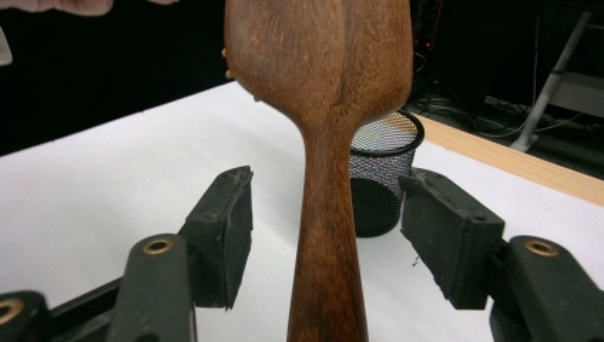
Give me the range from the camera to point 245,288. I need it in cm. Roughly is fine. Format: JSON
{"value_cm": 25}
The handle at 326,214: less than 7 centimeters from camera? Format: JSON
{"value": false}
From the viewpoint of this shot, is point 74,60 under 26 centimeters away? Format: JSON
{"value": false}
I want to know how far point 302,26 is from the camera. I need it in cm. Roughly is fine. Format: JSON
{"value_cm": 11}
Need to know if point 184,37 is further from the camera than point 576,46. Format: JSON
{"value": false}
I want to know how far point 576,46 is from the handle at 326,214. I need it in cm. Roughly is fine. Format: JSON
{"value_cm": 161}
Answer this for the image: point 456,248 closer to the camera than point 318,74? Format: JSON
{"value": true}
